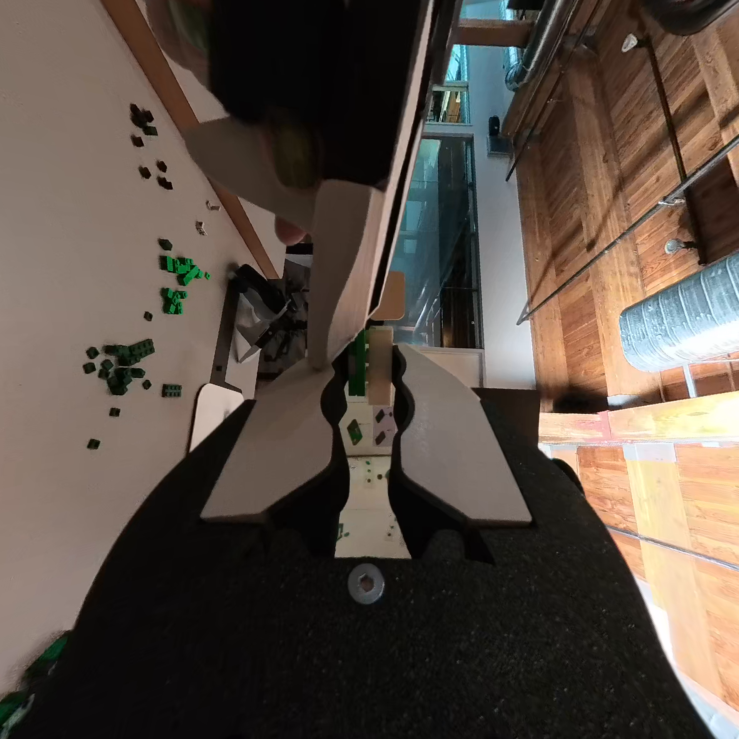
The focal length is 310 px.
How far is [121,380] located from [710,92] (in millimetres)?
3555

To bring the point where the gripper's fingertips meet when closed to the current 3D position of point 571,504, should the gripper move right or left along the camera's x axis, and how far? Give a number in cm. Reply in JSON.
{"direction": "right", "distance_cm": 4.3}

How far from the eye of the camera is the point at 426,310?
14.606ft

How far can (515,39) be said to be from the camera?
3900 mm

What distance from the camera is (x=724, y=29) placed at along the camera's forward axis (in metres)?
2.032

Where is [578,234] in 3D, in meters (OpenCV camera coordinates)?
(2.616, -1.685, 3.884)

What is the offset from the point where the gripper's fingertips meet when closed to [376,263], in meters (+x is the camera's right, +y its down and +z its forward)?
(0.002, -0.021, -0.054)

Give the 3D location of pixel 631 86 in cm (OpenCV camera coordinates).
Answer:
(268.0, -289.6, 316.8)

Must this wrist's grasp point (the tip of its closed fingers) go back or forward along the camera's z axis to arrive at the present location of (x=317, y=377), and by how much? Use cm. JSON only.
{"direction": "back", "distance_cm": 4.0}

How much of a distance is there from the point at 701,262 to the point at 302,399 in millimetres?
3565

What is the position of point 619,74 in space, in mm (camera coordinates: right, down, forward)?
(2685, -3165, 3330)

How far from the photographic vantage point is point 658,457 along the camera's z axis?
100.61 inches

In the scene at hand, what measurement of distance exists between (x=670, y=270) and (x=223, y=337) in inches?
143.90

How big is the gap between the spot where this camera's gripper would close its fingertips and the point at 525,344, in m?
4.572

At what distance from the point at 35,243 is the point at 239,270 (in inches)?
12.66

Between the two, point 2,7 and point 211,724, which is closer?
point 211,724

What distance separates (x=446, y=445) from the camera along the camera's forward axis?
0.079m

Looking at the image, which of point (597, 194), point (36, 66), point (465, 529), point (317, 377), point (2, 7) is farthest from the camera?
point (597, 194)

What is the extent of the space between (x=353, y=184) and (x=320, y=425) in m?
0.060

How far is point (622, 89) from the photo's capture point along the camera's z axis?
129.37 inches

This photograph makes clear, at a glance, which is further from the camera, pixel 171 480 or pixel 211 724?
pixel 171 480

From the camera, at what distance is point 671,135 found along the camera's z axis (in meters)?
2.660

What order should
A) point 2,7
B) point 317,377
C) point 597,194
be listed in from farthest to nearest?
point 597,194
point 2,7
point 317,377

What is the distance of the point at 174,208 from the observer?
0.384 meters

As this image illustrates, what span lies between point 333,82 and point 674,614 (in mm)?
3682

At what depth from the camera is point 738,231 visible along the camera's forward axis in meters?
2.185

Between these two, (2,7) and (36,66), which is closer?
(2,7)
